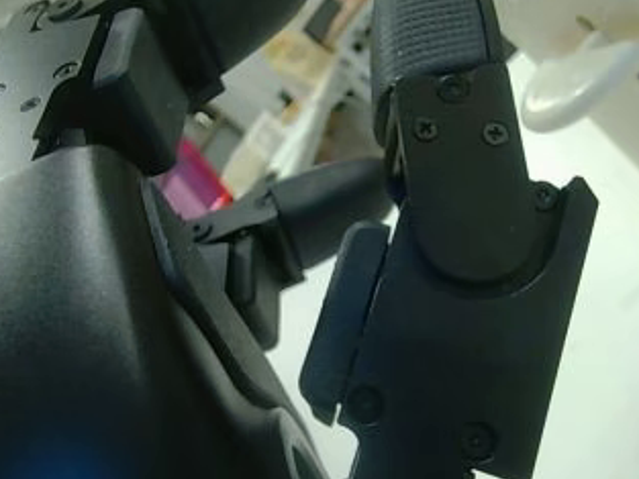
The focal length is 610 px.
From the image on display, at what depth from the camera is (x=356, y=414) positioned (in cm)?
7.5

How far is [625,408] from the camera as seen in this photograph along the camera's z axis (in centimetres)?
27.8

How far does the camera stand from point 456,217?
0.253 feet

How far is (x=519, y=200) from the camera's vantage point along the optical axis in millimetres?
77

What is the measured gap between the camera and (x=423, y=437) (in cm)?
7.3

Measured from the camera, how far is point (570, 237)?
0.250 feet

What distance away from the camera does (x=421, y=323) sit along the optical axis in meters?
0.076

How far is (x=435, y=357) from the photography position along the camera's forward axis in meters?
0.075
